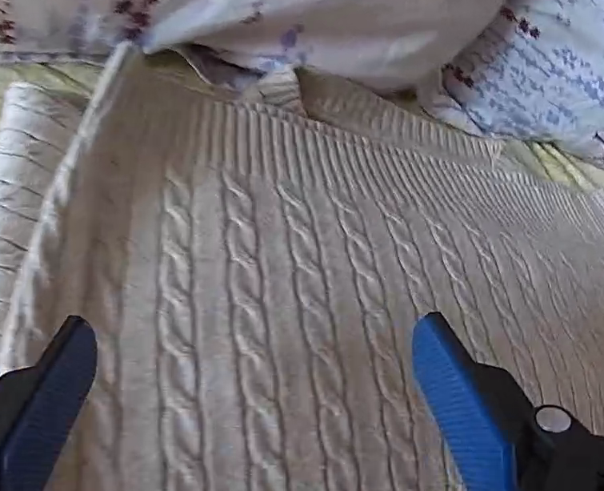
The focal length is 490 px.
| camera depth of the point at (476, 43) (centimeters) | 34.4 |
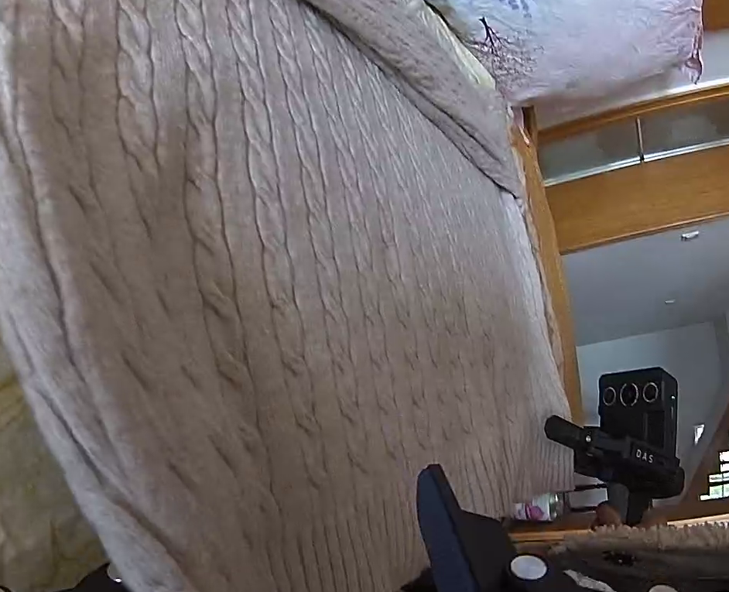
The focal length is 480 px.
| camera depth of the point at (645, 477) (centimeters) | 31.6 |
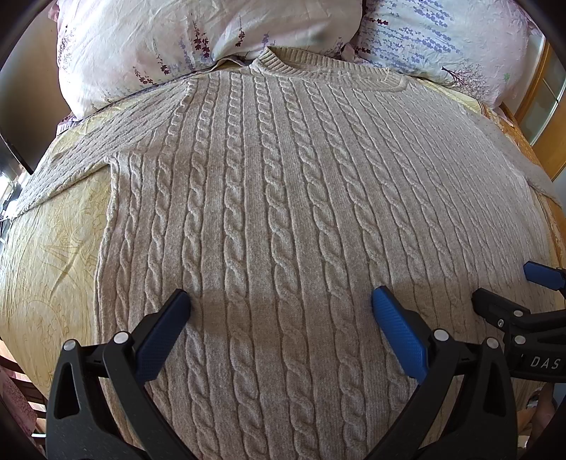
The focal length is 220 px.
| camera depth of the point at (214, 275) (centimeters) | 11.0 |
